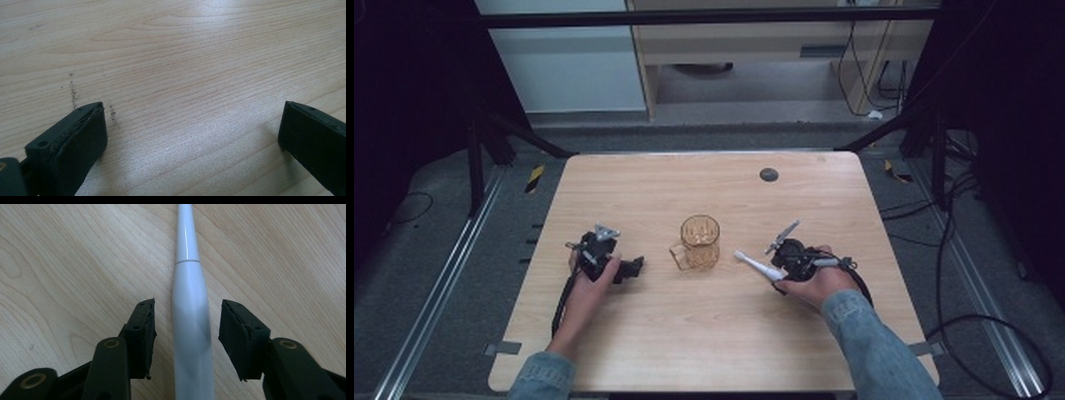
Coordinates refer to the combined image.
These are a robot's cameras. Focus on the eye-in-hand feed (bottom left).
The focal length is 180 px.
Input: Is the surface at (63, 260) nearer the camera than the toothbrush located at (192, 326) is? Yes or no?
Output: no
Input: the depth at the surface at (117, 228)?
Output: 12.7 cm
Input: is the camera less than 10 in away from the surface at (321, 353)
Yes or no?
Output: yes
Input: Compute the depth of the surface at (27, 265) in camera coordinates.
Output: 12.0 cm
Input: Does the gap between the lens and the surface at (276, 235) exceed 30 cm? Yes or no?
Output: no
